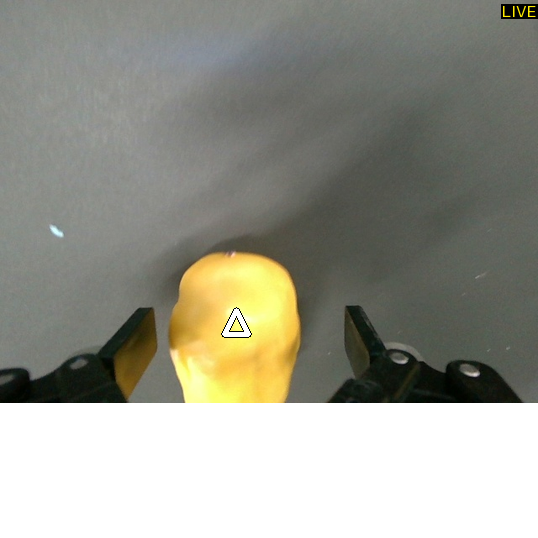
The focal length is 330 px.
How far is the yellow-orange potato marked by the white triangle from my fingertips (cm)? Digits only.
2.9
